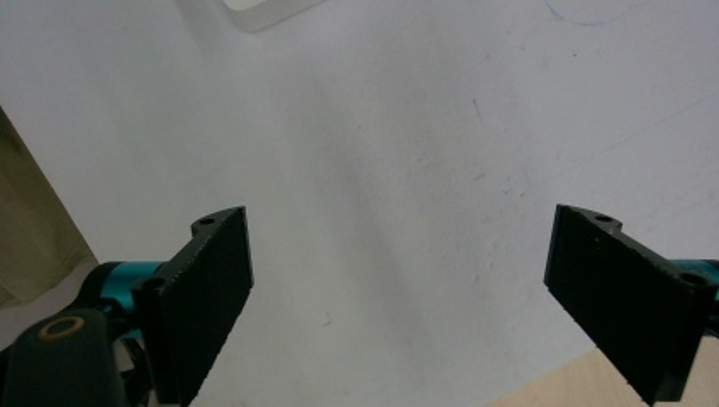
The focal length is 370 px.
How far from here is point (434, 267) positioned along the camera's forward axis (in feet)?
0.742

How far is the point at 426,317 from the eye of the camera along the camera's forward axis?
23.0cm

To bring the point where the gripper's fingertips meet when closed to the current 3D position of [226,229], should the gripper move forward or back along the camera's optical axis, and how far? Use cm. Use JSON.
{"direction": "back", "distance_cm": 2.2}

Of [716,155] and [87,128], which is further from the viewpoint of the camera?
[716,155]

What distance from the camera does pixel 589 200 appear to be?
23.1 cm

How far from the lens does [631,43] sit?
222 mm

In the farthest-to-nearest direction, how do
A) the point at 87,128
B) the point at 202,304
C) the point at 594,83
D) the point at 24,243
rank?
the point at 24,243
the point at 594,83
the point at 87,128
the point at 202,304

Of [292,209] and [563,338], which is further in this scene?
[563,338]

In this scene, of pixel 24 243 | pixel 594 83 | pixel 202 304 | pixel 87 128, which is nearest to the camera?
pixel 202 304

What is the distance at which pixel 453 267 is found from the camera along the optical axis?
0.746ft

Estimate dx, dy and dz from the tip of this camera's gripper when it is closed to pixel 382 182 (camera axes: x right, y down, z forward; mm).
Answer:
(5, -19, 105)

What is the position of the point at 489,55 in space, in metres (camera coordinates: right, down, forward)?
(0.076, -0.086, 0.215)

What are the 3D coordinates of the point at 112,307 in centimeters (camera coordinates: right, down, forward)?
(-4.6, 2.0, 6.9)

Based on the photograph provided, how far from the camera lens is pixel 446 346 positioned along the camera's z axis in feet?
0.764

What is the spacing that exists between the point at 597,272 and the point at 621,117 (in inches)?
7.60

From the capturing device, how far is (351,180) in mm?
215

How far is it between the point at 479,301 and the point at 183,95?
0.212m

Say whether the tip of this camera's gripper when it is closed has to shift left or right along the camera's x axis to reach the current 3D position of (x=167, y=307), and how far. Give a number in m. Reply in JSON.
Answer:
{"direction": "left", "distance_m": 0.042}

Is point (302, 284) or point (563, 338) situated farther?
point (563, 338)

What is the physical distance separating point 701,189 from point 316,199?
248 mm

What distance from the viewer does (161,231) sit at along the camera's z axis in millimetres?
209

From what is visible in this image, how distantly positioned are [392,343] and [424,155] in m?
0.118

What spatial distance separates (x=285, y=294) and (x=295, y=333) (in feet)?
0.083

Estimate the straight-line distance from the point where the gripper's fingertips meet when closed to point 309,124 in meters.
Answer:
0.116

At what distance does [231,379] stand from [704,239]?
1.040ft

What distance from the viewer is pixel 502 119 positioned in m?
0.220

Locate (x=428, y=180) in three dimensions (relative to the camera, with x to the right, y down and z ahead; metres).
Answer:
(0.041, -0.013, 0.220)
